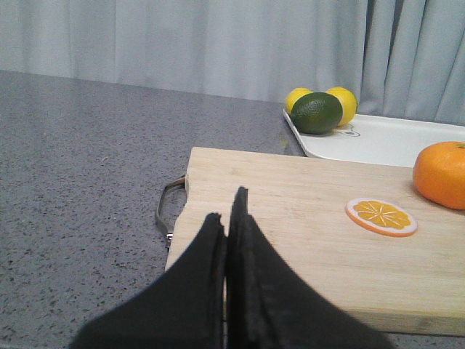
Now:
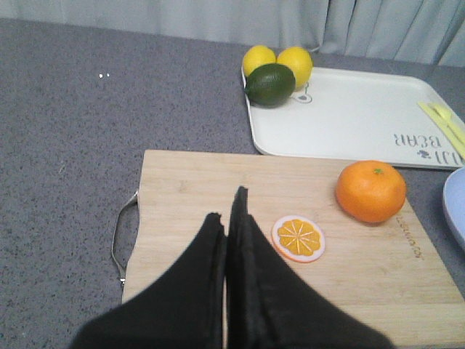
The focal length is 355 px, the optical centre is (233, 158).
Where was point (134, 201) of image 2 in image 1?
[182, 180]
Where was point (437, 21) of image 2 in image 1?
out of view
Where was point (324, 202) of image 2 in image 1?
[401, 194]
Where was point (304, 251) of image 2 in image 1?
[392, 225]
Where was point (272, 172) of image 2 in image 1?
[332, 169]
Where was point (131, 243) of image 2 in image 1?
[177, 214]
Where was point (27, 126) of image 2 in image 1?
[73, 132]
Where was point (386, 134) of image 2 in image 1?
hidden
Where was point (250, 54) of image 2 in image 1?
[292, 93]
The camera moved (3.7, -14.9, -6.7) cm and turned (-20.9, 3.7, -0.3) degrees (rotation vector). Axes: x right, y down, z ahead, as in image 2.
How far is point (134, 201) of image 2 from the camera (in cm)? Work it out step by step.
In image 1: (182, 180)
Lens distortion: small
With the camera's turn undone = (182, 180) rotated by (20.9, -3.7, 0.3) degrees = (155, 46)
Disparity in y = 46 - 201 = -155 px
Pixels from centre = 46 - 158 = -112 px
Depth = (focal length * move down - pixels from centre * move ahead) / disparity = (355 * (-14.9) - (-112) * (-6.7)) / (-155) = (-5289.5 - 750.4) / (-155) = -6039.9 / (-155) = 39.0 cm
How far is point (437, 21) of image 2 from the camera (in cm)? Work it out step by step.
In image 1: out of view, so can't triangulate
Depth ≈ 75.5 cm
